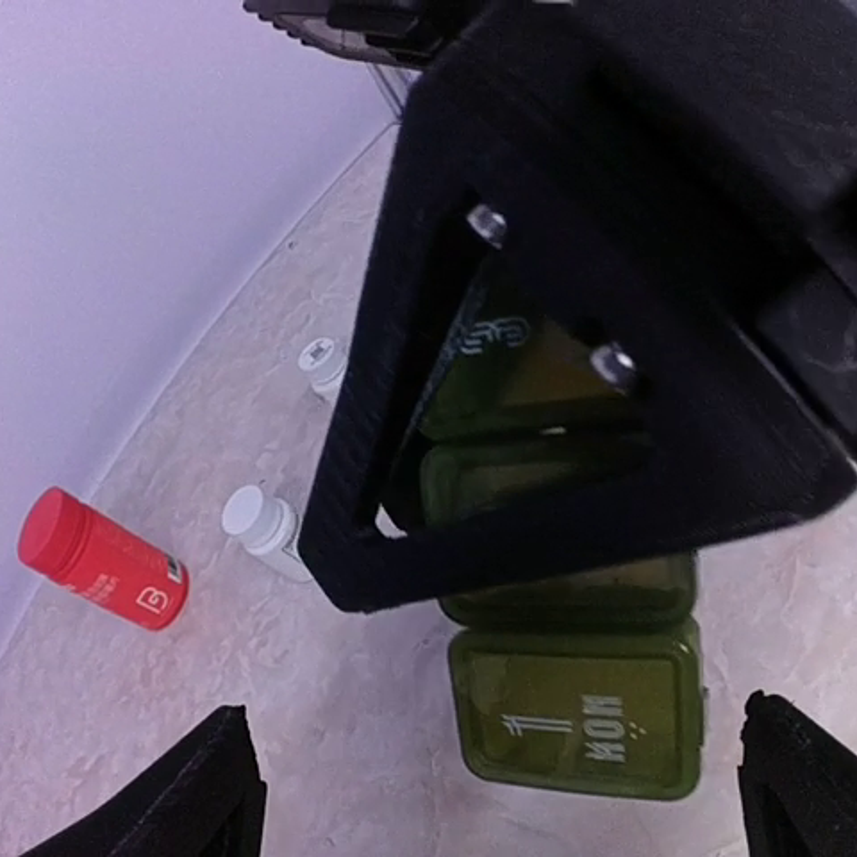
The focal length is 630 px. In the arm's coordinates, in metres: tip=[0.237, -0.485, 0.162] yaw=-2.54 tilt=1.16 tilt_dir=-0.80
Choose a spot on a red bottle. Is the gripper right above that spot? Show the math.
Red bottle: pixel (70, 543)
Going straight down, the gripper lands at: (499, 741)
Error right in the image ~ -0.283 m
Error up in the image ~ 0.119 m
Image right, in the arm's axes = (cos(yaw), sin(yaw)) = (cos(-2.54), sin(-2.54)) = (-0.824, -0.566)
Image up, in the arm's axes = (-sin(yaw), cos(yaw)) = (0.566, -0.824)
Move = error right * image right + error up * image up = -0.283 * (-0.824, -0.566) + 0.119 * (0.566, -0.824) = (0.301, 0.062) m
Goal = tip + move = (0.237, -0.485) + (0.301, 0.062) = (0.538, -0.423) m
Distance to move = sqrt(0.301**2 + 0.062**2) = 0.307 m
Lined up (within 0.02 m)? 0.307 >= 0.02, so no
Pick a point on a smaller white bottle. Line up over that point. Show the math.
Smaller white bottle: pixel (261, 522)
Going straight down, the gripper lands at: (499, 741)
Error right in the image ~ -0.164 m
Error up in the image ~ 0.131 m
Image right, in the arm's axes = (cos(yaw), sin(yaw)) = (cos(-2.54), sin(-2.54)) = (-0.824, -0.566)
Image up, in the arm's axes = (-sin(yaw), cos(yaw)) = (0.566, -0.824)
Move = error right * image right + error up * image up = -0.164 * (-0.824, -0.566) + 0.131 * (0.566, -0.824) = (0.209, -0.015) m
Goal = tip + move = (0.237, -0.485) + (0.209, -0.015) = (0.446, -0.500) m
Distance to move = sqrt(0.209**2 + (-0.015)**2) = 0.210 m
Lined up before moving (within 0.02 m)? 0.210 >= 0.02, so no
